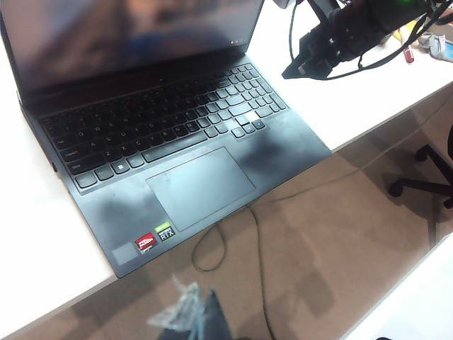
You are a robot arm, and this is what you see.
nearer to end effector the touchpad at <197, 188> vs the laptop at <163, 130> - The touchpad
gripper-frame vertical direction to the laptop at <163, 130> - Down
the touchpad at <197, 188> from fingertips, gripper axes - 3.7 cm to the left; 13.1 cm down; 27.0 cm forward
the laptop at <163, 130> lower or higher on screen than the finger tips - Higher
